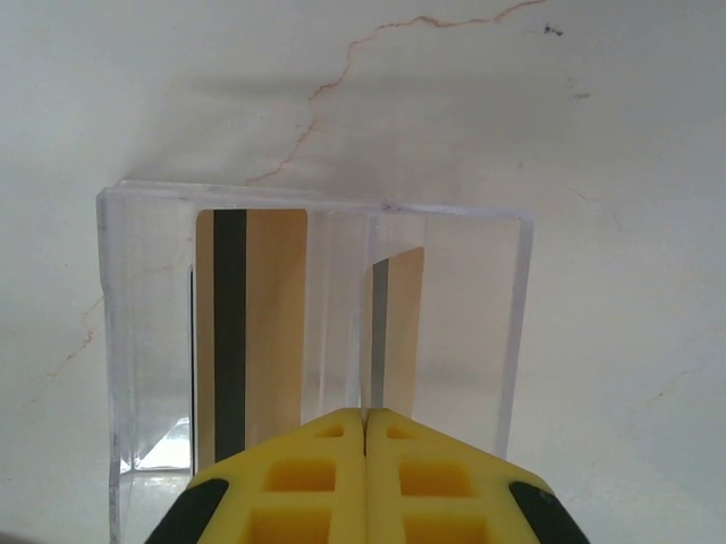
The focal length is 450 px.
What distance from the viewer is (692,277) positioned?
16.5 centimetres

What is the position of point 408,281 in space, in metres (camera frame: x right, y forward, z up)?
(0.017, 0.159, -0.003)

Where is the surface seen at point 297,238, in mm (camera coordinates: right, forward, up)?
(-18, 128, 10)

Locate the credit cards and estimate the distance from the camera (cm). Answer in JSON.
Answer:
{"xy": [266, 329], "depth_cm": 11.6}

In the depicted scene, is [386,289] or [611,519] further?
[611,519]

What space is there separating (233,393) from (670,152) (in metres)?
0.166

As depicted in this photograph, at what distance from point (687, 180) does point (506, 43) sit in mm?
82

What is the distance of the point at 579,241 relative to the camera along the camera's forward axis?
16.1 centimetres

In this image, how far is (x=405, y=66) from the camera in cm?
14.7

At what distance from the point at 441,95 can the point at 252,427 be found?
4.69 inches

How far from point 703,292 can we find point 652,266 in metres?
0.024

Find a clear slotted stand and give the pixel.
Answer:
[112, 341]

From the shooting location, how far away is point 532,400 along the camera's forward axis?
0.558ft

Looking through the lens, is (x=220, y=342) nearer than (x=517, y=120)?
Yes

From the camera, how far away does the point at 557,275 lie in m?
0.162

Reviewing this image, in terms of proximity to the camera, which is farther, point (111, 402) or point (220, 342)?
point (111, 402)

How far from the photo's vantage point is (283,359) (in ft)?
0.402

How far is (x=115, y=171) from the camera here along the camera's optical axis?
14.8cm

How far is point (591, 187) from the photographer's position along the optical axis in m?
0.158
